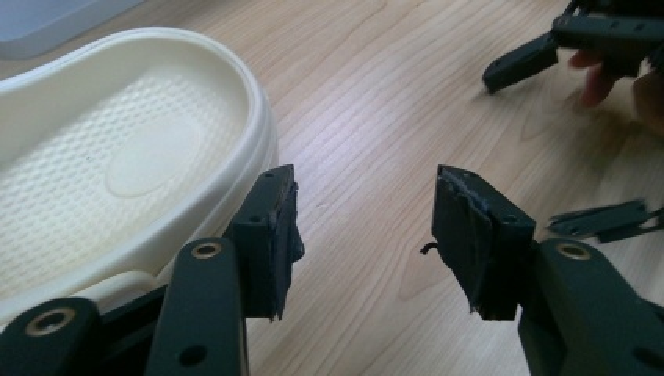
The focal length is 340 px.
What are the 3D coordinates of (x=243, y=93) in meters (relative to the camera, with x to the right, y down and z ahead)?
(-0.034, -0.036, 0.129)

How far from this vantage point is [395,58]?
0.707ft

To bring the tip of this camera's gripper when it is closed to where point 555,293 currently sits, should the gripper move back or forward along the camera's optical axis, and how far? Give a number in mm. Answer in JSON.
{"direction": "back", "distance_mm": 49}

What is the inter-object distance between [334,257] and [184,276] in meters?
0.103

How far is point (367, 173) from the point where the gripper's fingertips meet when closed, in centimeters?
7.1

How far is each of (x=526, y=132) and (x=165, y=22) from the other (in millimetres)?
227

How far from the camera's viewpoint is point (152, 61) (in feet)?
0.442

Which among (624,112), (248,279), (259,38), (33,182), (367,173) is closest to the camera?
(248,279)

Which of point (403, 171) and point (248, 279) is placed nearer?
point (248, 279)

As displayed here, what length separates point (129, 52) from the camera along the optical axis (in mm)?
130

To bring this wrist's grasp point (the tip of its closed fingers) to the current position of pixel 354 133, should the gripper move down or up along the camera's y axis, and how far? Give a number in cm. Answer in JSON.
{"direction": "up", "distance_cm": 3.2}

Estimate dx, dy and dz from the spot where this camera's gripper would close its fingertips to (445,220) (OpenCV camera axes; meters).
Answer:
(0.023, 0.007, -0.012)

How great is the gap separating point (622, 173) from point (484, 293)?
19.8cm

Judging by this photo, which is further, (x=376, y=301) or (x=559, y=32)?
(x=559, y=32)

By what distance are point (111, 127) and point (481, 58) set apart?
221 millimetres

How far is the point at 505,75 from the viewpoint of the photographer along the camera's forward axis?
206mm

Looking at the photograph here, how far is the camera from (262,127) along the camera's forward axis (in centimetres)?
11.0

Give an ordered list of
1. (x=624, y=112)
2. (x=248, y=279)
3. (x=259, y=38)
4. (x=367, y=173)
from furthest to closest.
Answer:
1. (x=624, y=112)
2. (x=259, y=38)
3. (x=367, y=173)
4. (x=248, y=279)

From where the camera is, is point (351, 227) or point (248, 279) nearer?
point (248, 279)

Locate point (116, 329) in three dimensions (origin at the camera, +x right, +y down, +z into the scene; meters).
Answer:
(-0.041, 0.027, 0.064)

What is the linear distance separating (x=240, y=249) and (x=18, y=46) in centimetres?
18.5

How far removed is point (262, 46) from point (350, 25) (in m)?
0.060

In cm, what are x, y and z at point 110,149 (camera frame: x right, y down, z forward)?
(-9.0, -1.6, 13.7)

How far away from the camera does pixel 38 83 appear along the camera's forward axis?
0.113 meters

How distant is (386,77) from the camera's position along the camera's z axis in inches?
8.20

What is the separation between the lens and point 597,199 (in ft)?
0.658

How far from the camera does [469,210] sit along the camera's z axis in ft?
0.282
